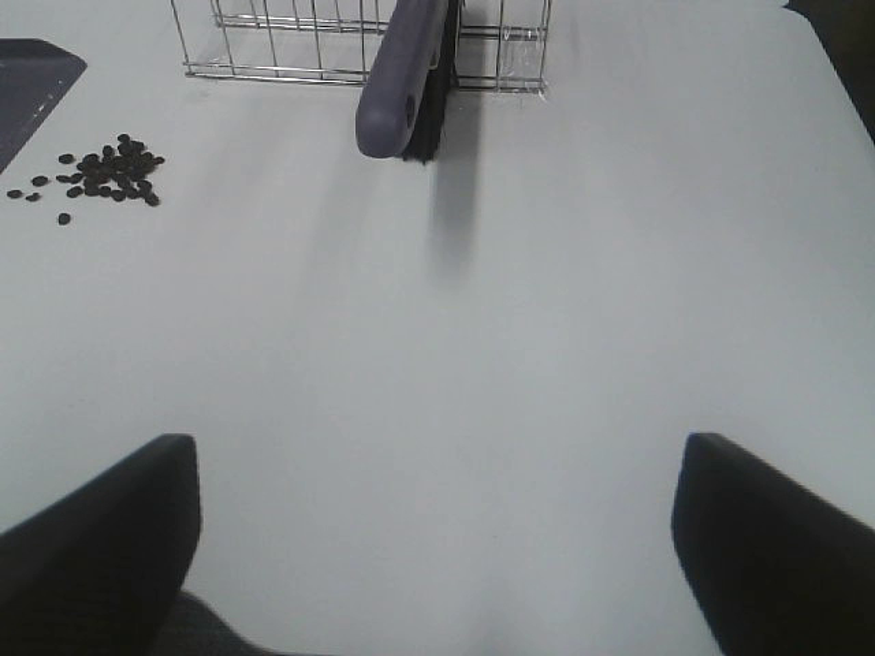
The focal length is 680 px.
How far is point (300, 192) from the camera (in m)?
0.49
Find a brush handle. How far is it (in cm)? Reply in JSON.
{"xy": [390, 99], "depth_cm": 34.1}
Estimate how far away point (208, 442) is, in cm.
36.5
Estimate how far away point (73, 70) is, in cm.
57.0
